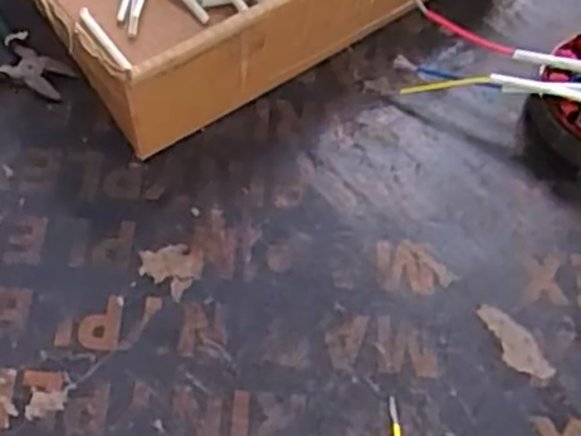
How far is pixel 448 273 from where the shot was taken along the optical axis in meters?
0.47

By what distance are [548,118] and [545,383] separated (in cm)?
15.1

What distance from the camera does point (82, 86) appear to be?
1.665ft

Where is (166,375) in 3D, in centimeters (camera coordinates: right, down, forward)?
(-6.8, 8.5, 44.0)

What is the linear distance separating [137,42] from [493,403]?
311 millimetres

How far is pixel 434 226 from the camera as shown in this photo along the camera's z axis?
1.595ft

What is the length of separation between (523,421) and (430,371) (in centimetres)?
5.1

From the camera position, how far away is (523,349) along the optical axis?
457 millimetres

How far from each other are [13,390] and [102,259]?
0.09 metres

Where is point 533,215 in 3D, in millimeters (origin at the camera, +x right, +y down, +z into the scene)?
(142, -3, 493)

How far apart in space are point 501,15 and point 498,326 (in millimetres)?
219

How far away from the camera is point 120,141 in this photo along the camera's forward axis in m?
0.49

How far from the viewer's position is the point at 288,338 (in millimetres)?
455

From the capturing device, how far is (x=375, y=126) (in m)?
0.51

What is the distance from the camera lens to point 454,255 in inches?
18.87

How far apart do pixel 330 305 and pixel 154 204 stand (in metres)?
0.12

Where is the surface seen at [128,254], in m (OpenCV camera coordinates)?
(-0.096, 0.021, 0.467)

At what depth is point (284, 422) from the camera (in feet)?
1.43
